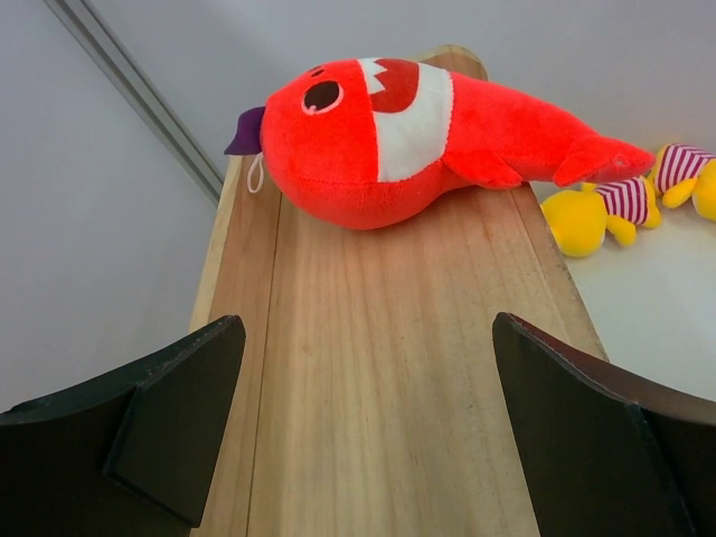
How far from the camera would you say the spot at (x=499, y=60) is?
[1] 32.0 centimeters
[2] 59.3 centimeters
2

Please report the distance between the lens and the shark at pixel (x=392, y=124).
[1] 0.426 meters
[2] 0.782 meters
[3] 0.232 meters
3

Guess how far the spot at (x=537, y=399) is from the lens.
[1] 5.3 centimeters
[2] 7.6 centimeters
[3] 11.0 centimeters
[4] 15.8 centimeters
3

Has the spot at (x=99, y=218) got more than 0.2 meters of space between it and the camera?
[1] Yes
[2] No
1

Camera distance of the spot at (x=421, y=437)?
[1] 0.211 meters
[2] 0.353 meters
1

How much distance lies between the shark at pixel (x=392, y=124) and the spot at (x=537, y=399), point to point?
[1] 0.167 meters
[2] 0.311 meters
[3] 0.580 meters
1

